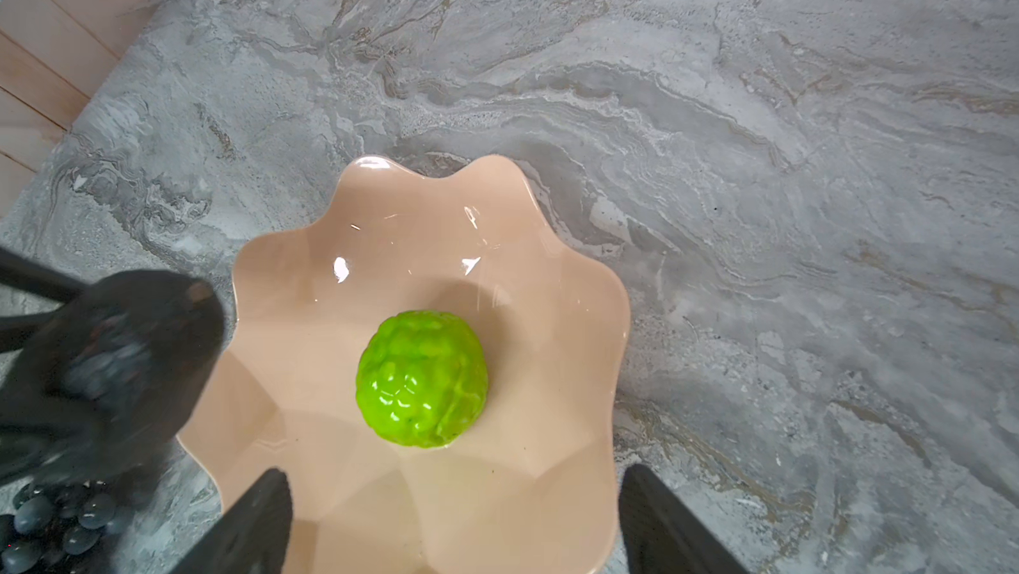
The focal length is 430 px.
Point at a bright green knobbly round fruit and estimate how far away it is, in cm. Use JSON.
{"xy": [422, 377], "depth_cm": 20.7}
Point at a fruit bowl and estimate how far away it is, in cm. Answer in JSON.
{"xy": [434, 537], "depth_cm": 22.1}
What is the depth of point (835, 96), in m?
0.275
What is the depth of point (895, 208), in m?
0.240
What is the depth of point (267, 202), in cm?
39.3
